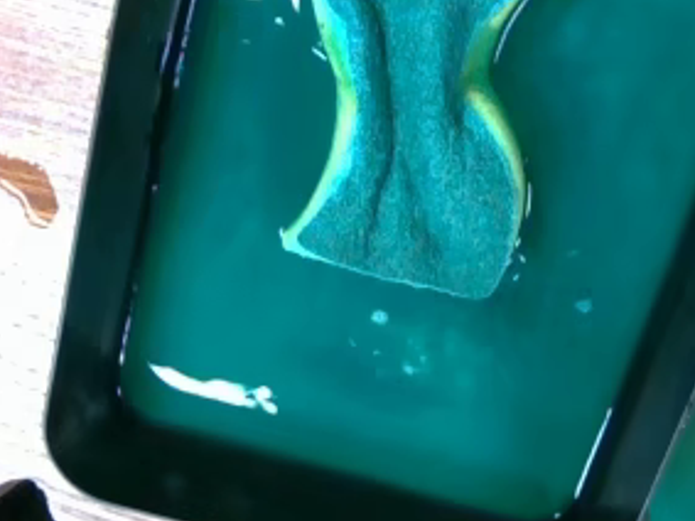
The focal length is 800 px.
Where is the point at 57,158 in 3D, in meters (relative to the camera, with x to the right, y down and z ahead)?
(-0.093, -0.034, 0.274)

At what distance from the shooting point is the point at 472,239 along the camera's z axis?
0.23 meters

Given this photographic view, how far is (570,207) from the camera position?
253 mm

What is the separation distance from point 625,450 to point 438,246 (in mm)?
101

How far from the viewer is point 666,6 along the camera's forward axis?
23.0 cm

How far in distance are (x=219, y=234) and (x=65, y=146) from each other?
0.06 m

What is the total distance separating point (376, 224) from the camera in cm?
23.3

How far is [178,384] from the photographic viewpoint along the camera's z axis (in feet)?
0.95

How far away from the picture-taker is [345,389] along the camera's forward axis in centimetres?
28.3

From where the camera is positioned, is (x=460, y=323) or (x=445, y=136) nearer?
(x=445, y=136)

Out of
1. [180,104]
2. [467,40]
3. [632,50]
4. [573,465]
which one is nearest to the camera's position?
[467,40]

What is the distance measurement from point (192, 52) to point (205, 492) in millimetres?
143

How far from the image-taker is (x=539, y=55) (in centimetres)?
24.0

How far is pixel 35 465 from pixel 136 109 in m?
0.15

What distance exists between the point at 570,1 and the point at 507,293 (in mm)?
96

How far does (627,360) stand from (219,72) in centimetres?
16.5

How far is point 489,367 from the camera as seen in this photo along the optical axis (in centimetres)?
27.3

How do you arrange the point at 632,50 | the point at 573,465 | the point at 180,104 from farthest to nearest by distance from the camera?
the point at 573,465 > the point at 180,104 > the point at 632,50

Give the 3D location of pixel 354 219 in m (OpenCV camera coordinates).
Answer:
(0.003, -0.012, 0.233)

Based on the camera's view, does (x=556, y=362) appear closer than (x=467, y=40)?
No

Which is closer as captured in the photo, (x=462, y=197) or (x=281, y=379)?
(x=462, y=197)

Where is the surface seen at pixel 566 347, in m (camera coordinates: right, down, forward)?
(0.075, 0.030, 0.267)

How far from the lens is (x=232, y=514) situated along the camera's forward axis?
0.27m
